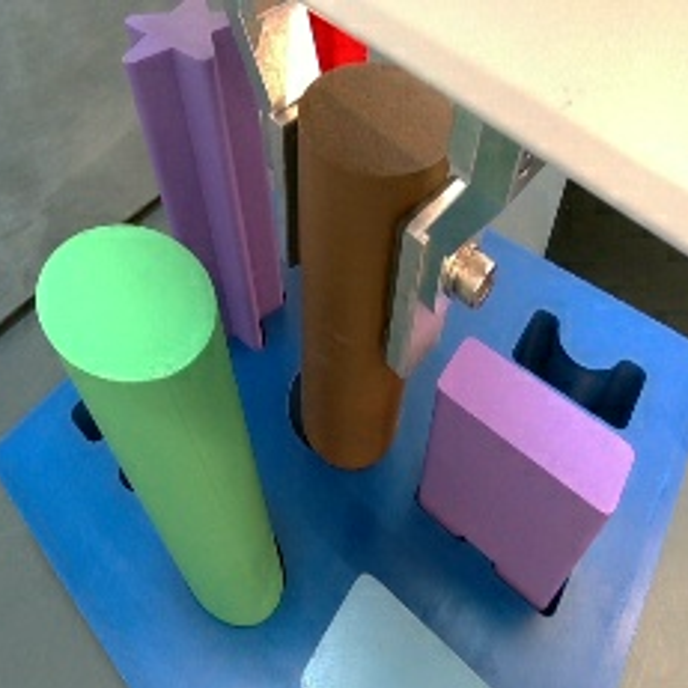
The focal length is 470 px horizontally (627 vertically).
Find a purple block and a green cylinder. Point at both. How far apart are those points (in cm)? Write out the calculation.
Purple block: pixel (513, 469), depth ≈ 13.3 cm
Green cylinder: pixel (132, 317), depth ≈ 8.8 cm
Difference in the image plane ≈ 9.5 cm
Depth difference = 13.3 − 8.8 = 4.5 cm
Total distance = √(difference in the image plane² + depth difference²) = √(9.5² + 4.5²) = 10.5 cm
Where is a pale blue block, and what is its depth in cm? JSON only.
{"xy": [379, 686], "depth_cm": 10.0}
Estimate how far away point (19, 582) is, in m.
0.223
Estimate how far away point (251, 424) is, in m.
0.199
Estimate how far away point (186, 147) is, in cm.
16.4
